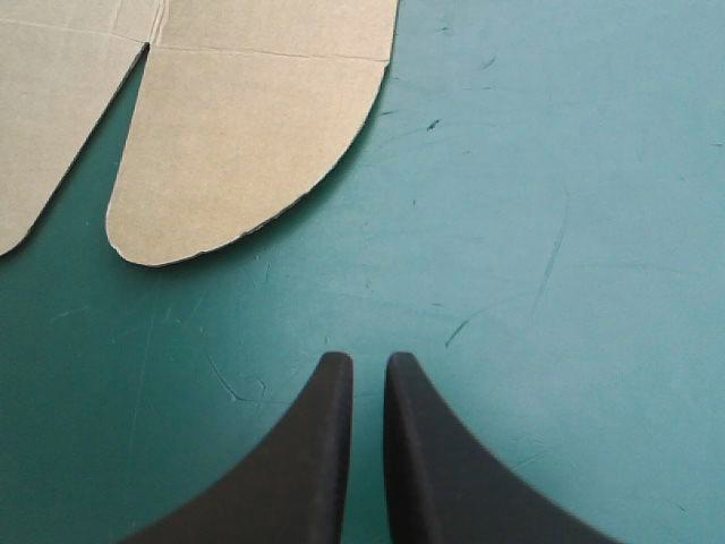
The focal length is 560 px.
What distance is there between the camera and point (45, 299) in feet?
0.67

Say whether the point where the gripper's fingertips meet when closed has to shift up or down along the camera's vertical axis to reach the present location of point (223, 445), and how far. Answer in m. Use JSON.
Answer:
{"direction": "down", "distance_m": 0.034}

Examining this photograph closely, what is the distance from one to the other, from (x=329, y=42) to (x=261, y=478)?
0.18m

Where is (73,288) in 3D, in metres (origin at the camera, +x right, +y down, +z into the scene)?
(-0.104, 0.015, 0.204)

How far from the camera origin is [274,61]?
21.5 centimetres

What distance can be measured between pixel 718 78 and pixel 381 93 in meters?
0.12

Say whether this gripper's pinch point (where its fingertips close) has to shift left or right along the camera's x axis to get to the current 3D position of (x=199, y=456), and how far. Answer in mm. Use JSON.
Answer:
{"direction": "left", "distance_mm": 55}

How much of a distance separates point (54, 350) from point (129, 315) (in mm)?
29

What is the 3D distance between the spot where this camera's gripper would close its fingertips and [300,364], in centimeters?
7.1

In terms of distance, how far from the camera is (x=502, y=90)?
8.21 inches

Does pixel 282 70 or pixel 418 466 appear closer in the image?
pixel 418 466

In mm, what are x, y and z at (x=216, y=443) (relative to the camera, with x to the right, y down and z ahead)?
(-48, 66, 187)

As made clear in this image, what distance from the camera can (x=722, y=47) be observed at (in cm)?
19.9

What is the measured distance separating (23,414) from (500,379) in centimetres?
16.3

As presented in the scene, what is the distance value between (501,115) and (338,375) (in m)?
0.14

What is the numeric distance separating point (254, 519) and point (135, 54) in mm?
206

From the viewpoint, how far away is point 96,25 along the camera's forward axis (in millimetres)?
228

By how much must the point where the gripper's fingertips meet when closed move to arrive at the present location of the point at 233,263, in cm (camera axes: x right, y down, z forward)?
(-4.7, -2.6, 7.8)

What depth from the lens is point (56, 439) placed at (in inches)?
7.55

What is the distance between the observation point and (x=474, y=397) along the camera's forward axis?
0.18m

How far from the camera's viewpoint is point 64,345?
20.0 centimetres

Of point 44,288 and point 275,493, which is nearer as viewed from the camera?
point 275,493

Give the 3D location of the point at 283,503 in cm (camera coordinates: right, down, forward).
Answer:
(-0.9, 3.1, 6.7)

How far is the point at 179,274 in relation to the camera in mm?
202
